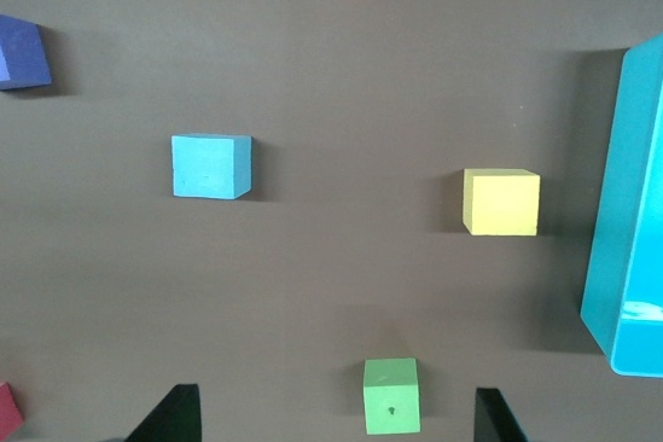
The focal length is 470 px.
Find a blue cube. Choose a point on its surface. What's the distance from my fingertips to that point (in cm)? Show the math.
Where the fingertips would meet: at (341, 397), depth ≈ 16.4 cm
Blue cube: at (213, 164), depth ≈ 45.5 cm
Ahead = object depth − fingertip depth = 45.5 − 16.4 = 29.1 cm
Right of the fingertips ≈ -14.5 cm
Down from the fingertips ≈ -12.1 cm
Distance = √(ahead² + right² + down²) = √(29.1² + (-14.5)² + (-12.1)²) = 34.7 cm
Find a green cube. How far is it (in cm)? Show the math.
Position in the image: (391, 400)
Edges: (389, 358), (393, 432)
Size in pixels = √((393 − 389)² + (432 − 358)²) = 74 px
Actual size ≈ 8.0 cm
Distance from the camera = focal length × actual size / size in pixels = 470 × 8.0 / 74 = 50.8 cm
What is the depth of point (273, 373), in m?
0.571
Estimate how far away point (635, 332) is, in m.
0.514
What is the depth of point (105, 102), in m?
0.501
